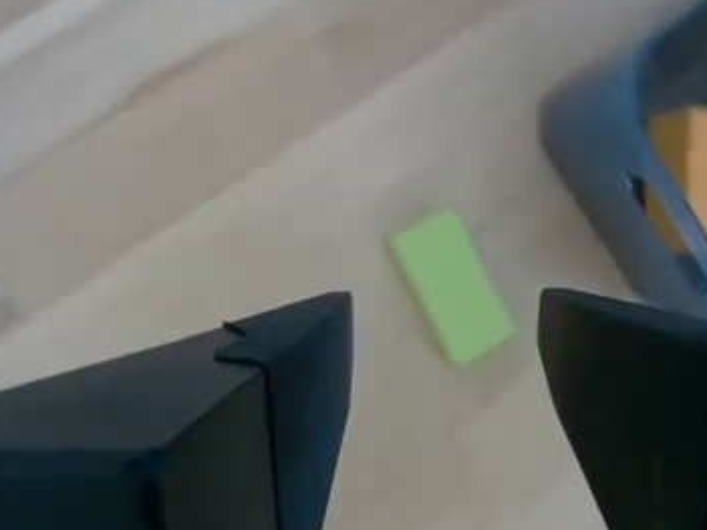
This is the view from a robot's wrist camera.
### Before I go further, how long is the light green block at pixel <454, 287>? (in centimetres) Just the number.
6.2

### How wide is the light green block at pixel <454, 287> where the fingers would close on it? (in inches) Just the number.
1.2

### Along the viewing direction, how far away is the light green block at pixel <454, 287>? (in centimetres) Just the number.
26.7

